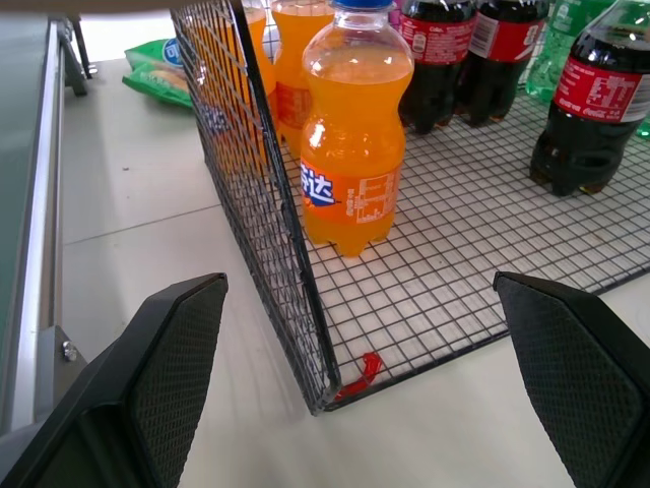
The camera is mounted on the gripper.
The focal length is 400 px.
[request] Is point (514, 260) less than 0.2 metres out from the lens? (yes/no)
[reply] no
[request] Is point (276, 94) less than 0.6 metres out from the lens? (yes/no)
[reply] yes
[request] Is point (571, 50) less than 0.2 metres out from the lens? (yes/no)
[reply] no
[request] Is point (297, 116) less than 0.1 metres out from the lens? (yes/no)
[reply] no
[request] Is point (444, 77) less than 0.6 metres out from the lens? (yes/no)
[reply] yes
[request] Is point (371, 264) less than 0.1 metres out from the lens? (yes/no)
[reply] no
